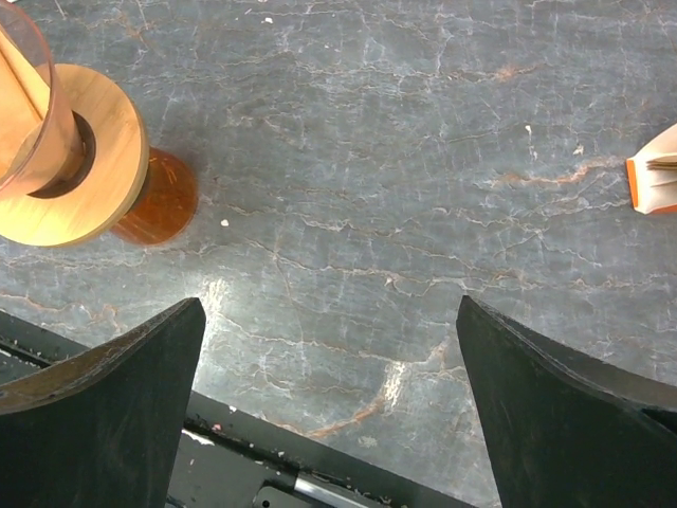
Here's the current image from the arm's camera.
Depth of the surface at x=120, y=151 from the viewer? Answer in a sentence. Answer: I'd estimate 284 millimetres.
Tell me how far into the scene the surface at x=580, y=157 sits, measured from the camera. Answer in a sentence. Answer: The camera is 405 millimetres from the surface at x=580, y=157.
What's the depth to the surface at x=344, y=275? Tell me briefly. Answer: Around 406 millimetres.
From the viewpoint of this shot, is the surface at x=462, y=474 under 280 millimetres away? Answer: no
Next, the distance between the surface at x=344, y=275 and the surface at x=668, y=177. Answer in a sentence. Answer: My estimate is 284 millimetres.
